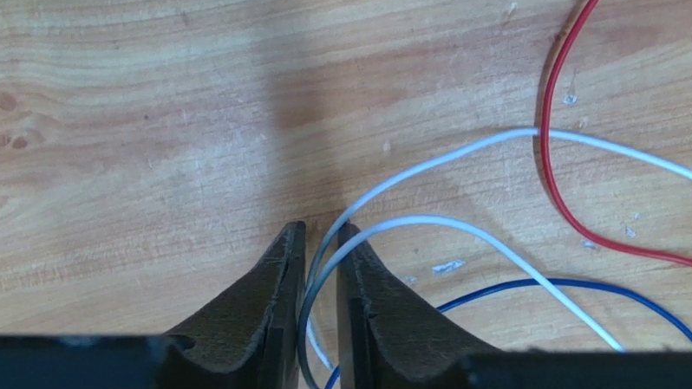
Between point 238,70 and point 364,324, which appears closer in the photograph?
point 364,324

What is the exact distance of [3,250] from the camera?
15.4cm

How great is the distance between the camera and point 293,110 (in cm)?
14.3

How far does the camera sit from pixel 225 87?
0.14 m

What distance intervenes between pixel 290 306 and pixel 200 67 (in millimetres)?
73

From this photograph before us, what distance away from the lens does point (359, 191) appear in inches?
5.89

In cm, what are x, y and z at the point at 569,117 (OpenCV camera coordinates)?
(5.7, -2.0, 14.4)

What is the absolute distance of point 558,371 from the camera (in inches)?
1.31

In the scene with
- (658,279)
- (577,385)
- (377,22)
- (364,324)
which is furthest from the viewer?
(658,279)

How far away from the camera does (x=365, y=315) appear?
0.09 metres

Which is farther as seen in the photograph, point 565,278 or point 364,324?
point 565,278

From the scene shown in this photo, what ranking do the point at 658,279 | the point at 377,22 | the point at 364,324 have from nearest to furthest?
the point at 364,324 < the point at 377,22 < the point at 658,279

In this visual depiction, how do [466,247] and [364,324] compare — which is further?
[466,247]

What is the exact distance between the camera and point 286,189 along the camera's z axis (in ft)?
0.49

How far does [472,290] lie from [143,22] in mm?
112

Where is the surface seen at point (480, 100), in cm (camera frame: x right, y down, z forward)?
(3.4, -2.4, 14.3)

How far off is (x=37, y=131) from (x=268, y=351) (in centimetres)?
10.8

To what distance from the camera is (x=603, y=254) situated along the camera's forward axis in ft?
0.51

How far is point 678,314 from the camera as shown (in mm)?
160

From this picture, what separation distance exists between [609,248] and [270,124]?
0.10m

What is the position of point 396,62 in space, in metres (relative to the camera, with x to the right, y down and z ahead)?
(0.012, -0.033, 0.140)

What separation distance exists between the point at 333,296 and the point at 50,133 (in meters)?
0.09

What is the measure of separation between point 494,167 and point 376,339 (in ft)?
0.27
